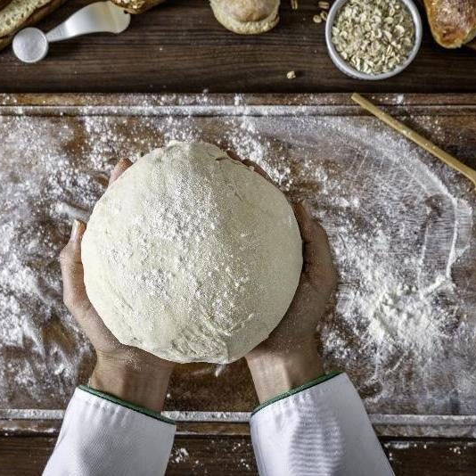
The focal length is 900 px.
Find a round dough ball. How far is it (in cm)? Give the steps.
Location: (191, 255)
Edge pixels: (109, 187), (276, 324)
Size in the image = sqrt((276 - 109)^2 + (324 - 187)^2) = 216 px
True size: about 18.4 cm
Depth = focal length * true size / size in the image = 900 * 18.4 / 216 = 76.7 cm
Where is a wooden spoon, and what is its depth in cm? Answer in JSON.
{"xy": [445, 157], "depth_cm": 91.8}
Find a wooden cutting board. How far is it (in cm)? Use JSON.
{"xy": [312, 151], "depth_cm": 93.2}
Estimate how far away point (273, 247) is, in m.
0.764
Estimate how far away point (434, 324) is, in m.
0.929
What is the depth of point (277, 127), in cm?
93.2
